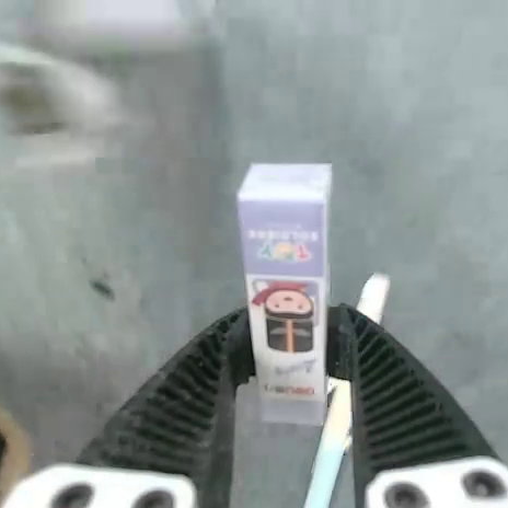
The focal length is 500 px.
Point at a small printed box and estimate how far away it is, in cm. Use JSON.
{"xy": [281, 197], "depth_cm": 10.7}
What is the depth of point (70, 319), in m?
0.241
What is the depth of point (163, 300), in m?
0.244
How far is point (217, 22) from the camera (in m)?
0.256
